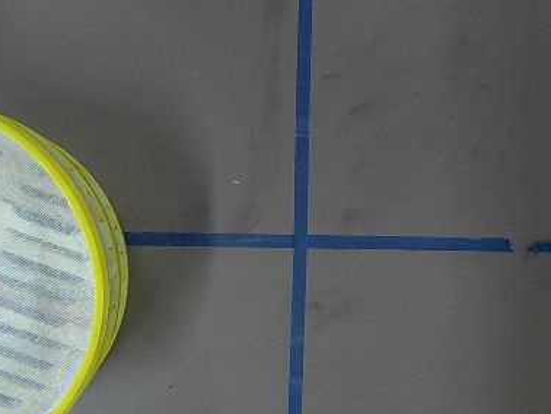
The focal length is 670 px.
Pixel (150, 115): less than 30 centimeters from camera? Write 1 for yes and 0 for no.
0
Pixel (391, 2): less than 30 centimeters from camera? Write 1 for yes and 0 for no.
0
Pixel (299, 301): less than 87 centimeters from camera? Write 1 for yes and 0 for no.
1
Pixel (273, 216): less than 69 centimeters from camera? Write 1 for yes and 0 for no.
1
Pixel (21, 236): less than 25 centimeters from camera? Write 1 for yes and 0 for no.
0
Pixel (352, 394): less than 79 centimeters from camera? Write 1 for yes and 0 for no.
1
